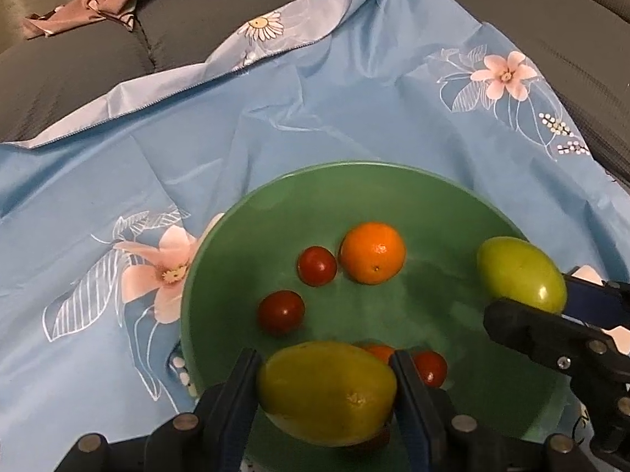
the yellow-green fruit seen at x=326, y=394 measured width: 42 millimetres
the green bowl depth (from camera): 182 millimetres
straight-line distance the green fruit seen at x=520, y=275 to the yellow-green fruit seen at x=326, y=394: 85 millimetres
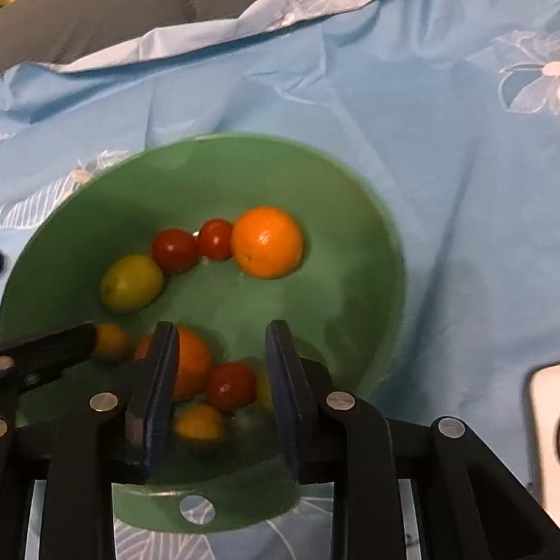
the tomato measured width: 25 millimetres
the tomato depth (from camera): 176 millimetres
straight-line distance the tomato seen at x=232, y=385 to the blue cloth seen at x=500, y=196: 249 millimetres
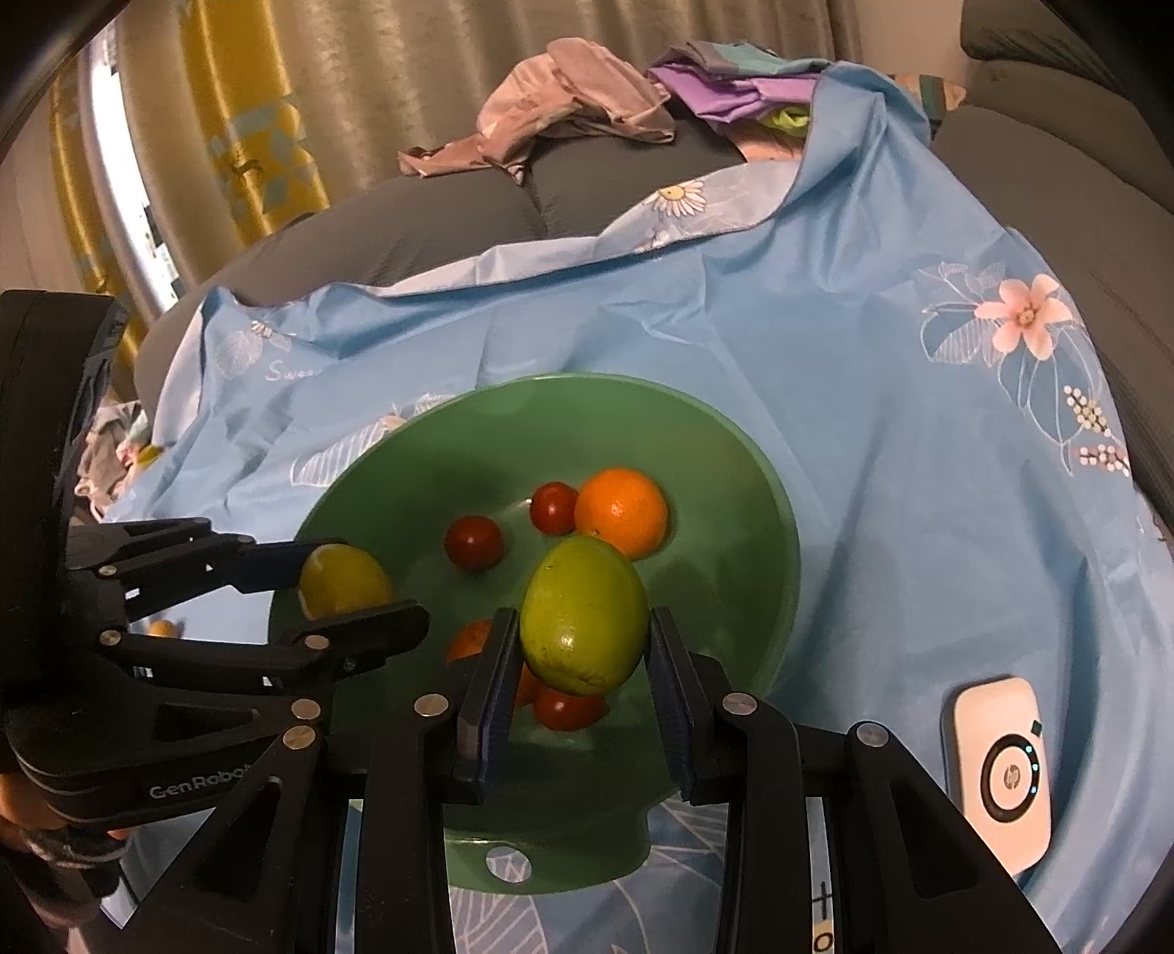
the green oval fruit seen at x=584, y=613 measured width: 31 millimetres
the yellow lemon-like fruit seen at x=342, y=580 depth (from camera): 135 millimetres
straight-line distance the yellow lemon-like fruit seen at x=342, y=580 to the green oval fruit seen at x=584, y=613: 89 millimetres
